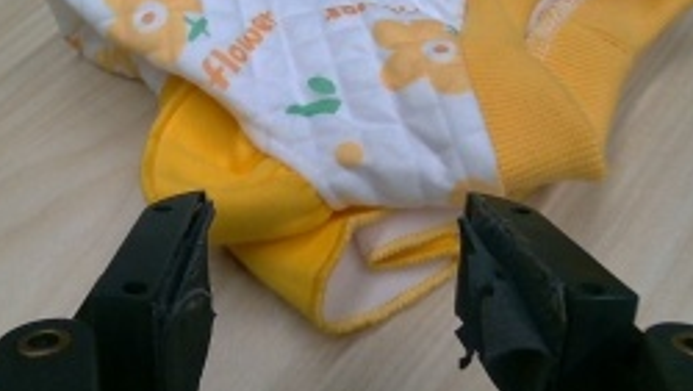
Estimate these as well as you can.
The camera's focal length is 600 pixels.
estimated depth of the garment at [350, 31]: 0.163 m
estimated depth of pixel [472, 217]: 0.100 m
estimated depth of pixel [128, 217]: 0.166 m
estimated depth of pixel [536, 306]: 0.079 m
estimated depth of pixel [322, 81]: 0.156 m
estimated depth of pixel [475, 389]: 0.146 m
